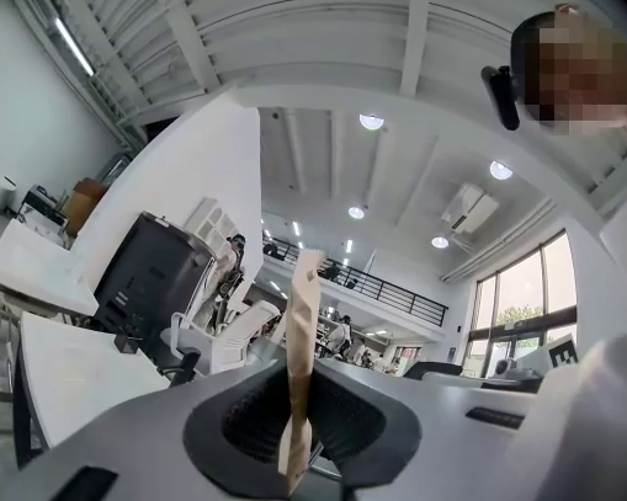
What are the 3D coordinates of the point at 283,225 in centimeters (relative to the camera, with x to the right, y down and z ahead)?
(-129.9, -110.4, 814.3)

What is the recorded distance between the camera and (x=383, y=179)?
5.868 m

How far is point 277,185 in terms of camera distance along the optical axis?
775.2 centimetres

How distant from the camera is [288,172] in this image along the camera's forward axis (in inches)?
282.07

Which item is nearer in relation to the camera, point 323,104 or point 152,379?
point 152,379

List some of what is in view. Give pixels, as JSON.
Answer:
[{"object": "flat tan packet", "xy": [302, 347]}]

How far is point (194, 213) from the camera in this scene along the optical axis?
7.875 ft

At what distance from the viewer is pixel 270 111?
194.62 inches

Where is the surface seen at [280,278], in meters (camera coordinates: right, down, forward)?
(-1.204, 1.025, 6.591)

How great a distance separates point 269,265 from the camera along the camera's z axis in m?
6.574

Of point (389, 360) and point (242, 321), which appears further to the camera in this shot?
point (389, 360)

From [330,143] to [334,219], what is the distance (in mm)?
2884

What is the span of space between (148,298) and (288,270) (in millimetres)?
5641

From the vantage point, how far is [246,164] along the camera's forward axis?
10.471 feet

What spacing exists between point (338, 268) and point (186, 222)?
5355 millimetres

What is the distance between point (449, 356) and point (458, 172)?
204.98 inches

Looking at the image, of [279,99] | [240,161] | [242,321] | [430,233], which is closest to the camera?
[242,321]

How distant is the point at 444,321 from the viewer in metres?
5.507
